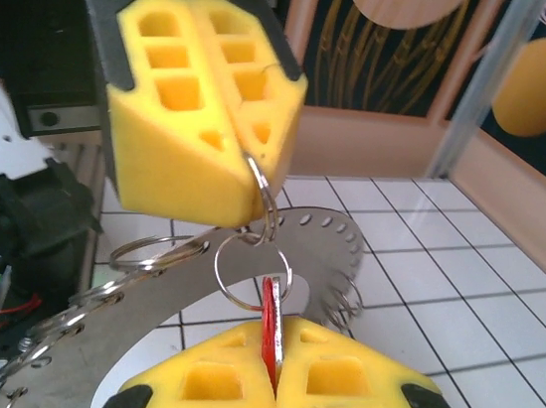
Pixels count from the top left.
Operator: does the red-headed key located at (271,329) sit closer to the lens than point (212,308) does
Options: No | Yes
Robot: Yes
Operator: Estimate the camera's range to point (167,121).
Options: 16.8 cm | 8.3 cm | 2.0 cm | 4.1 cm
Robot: 8.3 cm
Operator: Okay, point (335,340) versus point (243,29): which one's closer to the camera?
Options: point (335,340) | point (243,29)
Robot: point (335,340)
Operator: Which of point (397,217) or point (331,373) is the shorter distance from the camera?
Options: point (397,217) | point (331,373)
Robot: point (331,373)
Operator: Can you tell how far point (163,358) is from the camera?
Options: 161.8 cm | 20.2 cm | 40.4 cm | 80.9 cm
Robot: 40.4 cm
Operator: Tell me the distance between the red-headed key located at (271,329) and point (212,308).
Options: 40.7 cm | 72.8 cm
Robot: 40.7 cm
